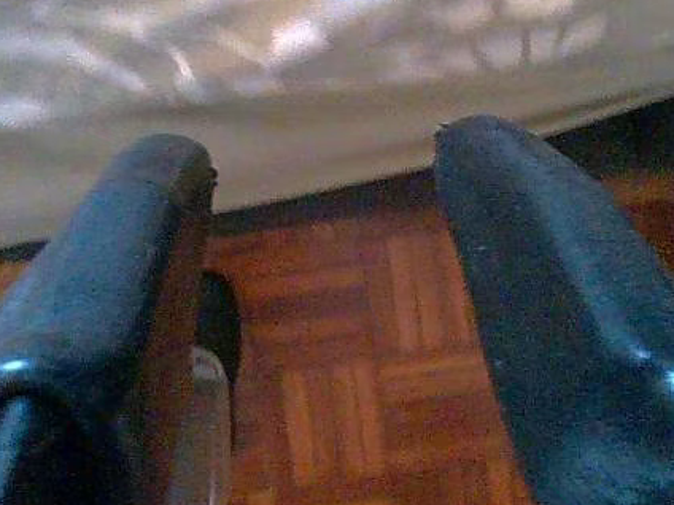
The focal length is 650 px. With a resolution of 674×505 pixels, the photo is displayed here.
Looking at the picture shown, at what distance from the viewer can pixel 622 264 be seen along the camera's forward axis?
0.06 metres

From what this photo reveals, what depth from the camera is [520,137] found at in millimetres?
88

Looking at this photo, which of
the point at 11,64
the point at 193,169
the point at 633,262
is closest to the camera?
the point at 633,262

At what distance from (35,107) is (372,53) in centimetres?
9.0

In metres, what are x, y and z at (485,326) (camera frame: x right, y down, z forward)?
(0.019, 0.009, 0.083)

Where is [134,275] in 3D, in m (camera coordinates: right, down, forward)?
(-0.019, 0.002, 0.061)

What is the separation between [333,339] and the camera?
70.0 cm

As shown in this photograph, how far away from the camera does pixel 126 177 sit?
7.6 centimetres

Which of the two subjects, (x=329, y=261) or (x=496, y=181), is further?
(x=329, y=261)

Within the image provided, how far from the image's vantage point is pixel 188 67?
0.15 metres

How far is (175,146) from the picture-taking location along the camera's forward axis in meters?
0.09

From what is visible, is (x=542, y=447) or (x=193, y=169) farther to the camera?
(x=193, y=169)

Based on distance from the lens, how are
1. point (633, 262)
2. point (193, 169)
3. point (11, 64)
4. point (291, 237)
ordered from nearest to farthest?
1. point (633, 262)
2. point (193, 169)
3. point (11, 64)
4. point (291, 237)

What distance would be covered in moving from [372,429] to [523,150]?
0.68 meters

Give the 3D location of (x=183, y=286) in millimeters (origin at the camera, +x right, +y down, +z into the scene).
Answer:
(-18, 4, 74)

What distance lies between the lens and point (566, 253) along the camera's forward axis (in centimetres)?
6.4

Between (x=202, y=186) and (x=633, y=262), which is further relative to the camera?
(x=202, y=186)

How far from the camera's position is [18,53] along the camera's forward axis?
0.14 m

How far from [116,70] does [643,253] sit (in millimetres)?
125

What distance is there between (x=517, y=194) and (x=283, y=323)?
0.63 meters

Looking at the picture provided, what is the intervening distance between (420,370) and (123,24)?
62.8cm

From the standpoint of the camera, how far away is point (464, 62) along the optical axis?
0.16m

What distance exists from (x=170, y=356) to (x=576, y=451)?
4.2 centimetres
